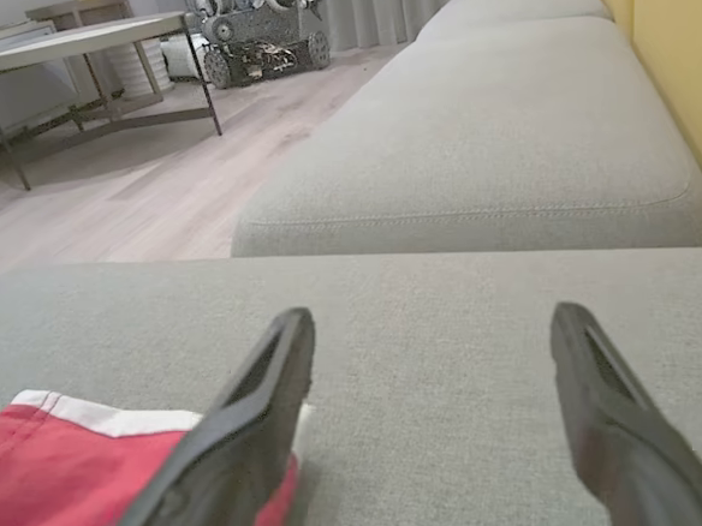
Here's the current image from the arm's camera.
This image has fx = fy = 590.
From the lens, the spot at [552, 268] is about 42 centimetres away.
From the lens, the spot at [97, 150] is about 263 centimetres away.
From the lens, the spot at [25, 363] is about 45 centimetres away.
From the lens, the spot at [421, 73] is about 108 centimetres away.
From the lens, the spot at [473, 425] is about 28 centimetres away.
